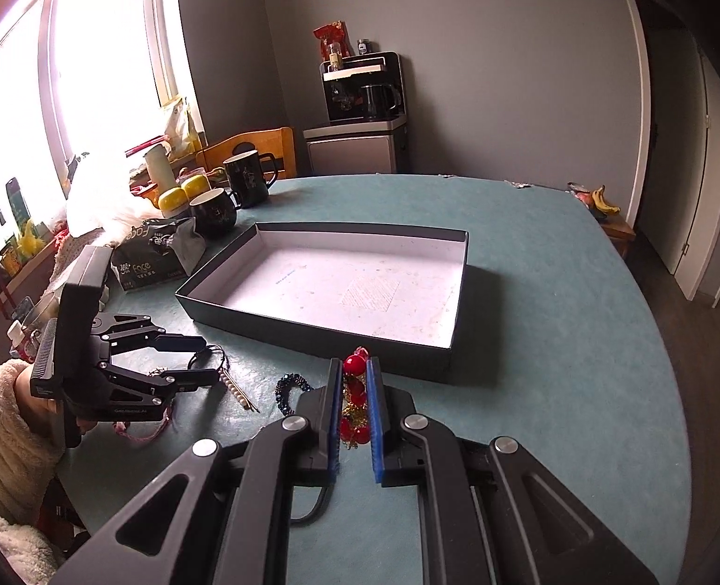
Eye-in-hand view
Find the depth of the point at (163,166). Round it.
0.57 metres
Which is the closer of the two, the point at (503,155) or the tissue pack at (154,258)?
The tissue pack at (154,258)
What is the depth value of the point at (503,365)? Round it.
0.21 metres
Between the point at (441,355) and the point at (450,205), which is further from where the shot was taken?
The point at (450,205)
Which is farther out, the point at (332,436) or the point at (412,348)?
The point at (412,348)
